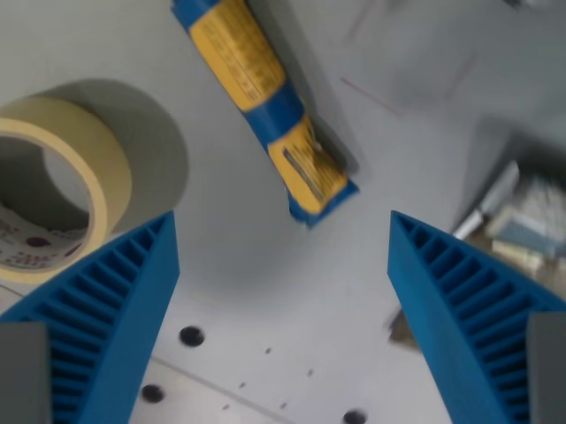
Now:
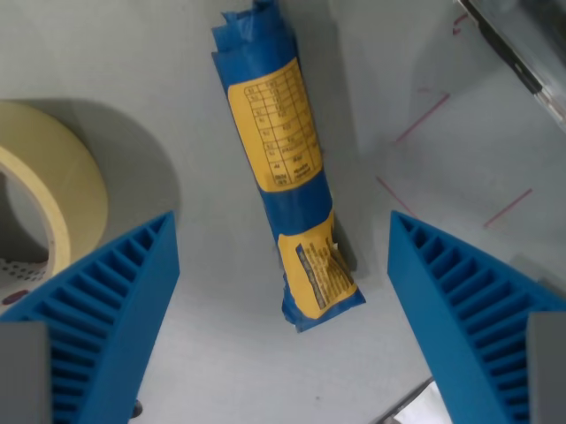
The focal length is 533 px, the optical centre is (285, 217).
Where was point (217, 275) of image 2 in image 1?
[232, 201]
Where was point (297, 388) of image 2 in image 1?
[329, 285]
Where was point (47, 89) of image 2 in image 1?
[55, 78]
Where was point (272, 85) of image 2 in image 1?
[220, 15]
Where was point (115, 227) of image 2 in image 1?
[140, 181]
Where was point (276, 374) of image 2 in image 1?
[307, 277]
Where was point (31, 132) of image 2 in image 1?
[50, 112]
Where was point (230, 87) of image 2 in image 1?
[190, 28]
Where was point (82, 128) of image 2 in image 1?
[91, 103]
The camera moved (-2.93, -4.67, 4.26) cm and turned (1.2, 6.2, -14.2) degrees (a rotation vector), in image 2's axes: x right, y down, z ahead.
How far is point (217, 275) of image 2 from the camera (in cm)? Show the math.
Match in image 1: (232, 201)
Lens distortion: small
Without the rotation = (232, 201) rotated by (-1.2, -6.2, 14.2) degrees = (178, 192)
Parallax in y = 192 - 275 = -83 px
Pixels from centre = 192 - 217 = -25 px
Depth = (focal length × move down - pixels from centre × move ahead) / parallax = (533 × (-4.67) - (-25) × 4.26) / (-83) = (-2489.11 - (-106.5)) / (-83) = -2382.61 / (-83) = 28.7 cm
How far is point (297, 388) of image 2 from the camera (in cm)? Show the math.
Match in image 1: (329, 285)
Lens distortion: small
Without the rotation = (329, 285) rotated by (-1.2, -6.2, 14.2) degrees = (252, 298)
Parallax in y = 298 - 388 = -90 px
Pixels from centre = 298 - 217 = 81 px
Depth = (focal length × move down - pixels from centre × move ahead) / parallax = (533 × (-4.67) - 81 × 4.26) / (-90) = (-2489.11 - 345.06) / (-90) = -2834.17 / (-90) = 31.5 cm
